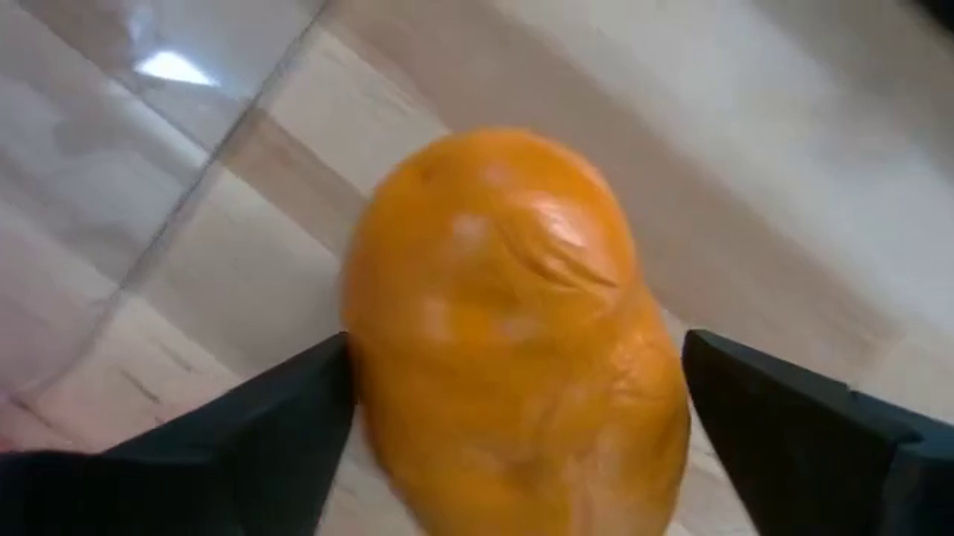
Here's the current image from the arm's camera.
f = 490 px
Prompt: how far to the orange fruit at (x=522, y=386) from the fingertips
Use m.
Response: about 0.028 m

